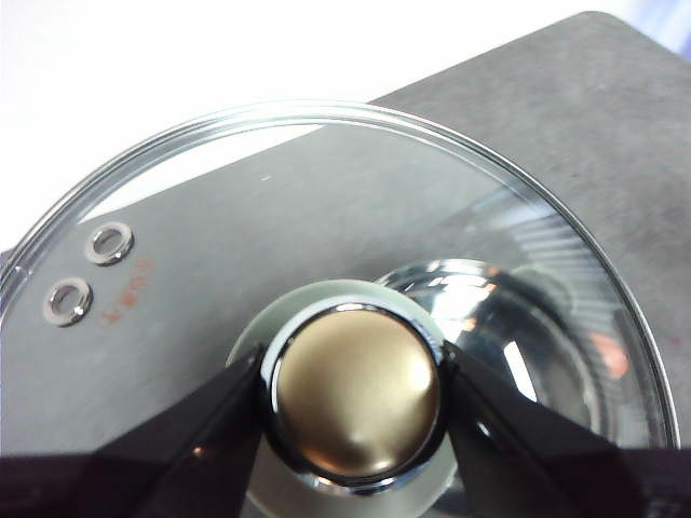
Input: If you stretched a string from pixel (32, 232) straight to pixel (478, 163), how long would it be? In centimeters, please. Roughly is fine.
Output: 20
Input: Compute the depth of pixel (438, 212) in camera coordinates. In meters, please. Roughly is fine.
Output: 0.66
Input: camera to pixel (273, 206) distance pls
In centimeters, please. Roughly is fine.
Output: 66
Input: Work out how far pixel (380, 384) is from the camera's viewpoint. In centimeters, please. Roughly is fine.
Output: 10
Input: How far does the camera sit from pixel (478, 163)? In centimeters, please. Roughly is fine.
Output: 24
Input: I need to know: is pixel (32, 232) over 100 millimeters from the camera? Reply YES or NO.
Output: YES
